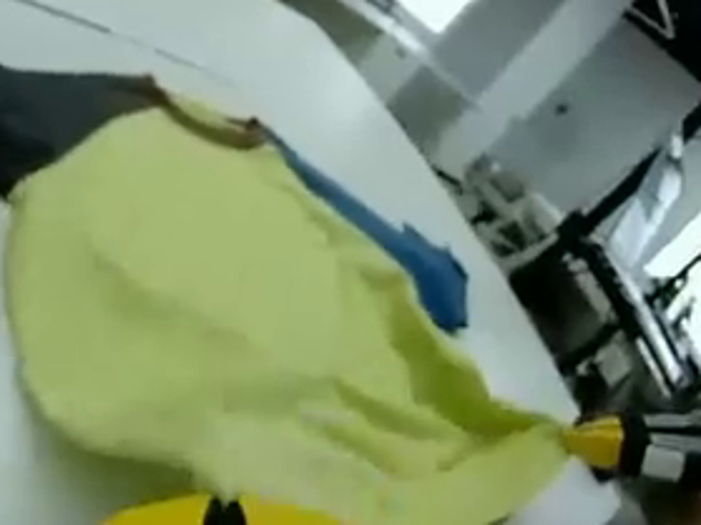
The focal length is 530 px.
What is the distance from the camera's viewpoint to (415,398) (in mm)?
382

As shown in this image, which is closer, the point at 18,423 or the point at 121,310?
the point at 18,423

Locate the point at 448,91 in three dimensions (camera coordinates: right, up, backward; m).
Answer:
(0.848, 1.374, -4.189)

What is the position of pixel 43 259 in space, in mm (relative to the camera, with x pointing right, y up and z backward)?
(-146, 2, -226)

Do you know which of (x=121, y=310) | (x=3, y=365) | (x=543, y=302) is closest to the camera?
(x=3, y=365)

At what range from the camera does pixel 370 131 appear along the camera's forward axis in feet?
2.678

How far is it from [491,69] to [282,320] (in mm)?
4316

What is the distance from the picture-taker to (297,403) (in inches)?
11.54

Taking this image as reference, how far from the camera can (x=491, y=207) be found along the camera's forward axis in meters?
3.375

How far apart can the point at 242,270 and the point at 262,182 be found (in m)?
0.120

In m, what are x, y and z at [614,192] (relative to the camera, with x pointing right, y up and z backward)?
(0.502, 0.128, -0.909)

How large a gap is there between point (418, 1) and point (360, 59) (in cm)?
253.2

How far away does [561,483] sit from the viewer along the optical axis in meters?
0.498

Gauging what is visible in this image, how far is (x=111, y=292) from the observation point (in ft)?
0.806

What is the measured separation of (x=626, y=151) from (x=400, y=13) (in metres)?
2.491

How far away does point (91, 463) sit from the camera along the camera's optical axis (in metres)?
0.183

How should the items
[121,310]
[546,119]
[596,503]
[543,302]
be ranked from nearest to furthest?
[121,310] < [596,503] < [543,302] < [546,119]

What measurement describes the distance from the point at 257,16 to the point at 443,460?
81.8 centimetres

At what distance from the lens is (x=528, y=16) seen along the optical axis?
398.5cm

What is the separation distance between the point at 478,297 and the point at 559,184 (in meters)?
4.611

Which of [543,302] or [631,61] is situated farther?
[631,61]

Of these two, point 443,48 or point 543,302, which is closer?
point 543,302

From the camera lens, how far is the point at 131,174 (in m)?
0.319
